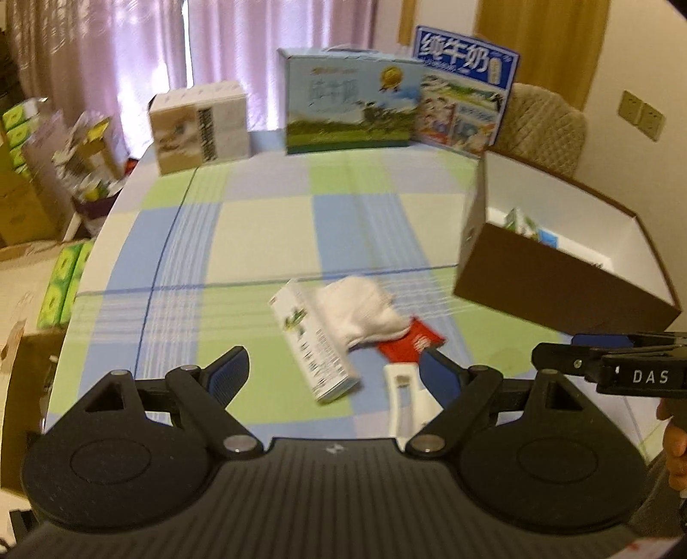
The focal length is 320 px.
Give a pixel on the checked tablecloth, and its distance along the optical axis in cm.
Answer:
[266, 223], 45.7 cm

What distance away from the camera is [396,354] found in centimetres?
31.5

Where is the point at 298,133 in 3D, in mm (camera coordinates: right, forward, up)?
(-71, 569, 267)

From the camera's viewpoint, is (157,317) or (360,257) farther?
(360,257)

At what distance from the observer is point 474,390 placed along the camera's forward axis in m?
0.082

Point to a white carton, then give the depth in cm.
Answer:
[316,340], 29.3 cm

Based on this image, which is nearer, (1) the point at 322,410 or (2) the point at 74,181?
(1) the point at 322,410

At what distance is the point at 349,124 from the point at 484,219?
0.386m

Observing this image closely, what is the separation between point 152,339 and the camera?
314 millimetres

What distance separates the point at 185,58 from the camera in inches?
42.90

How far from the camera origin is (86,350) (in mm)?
287

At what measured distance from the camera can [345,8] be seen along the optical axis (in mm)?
1055

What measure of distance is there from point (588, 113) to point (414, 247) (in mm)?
909

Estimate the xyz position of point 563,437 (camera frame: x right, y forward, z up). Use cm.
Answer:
(5.2, 5.2, -3.7)

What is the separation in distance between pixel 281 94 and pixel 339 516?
63.8cm

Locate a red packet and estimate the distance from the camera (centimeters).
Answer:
(410, 344), 31.4 centimeters

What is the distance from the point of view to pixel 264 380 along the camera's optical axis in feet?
0.976

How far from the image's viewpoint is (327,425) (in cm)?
27.1

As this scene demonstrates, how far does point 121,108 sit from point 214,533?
1.750m

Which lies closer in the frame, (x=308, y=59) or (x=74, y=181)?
(x=308, y=59)
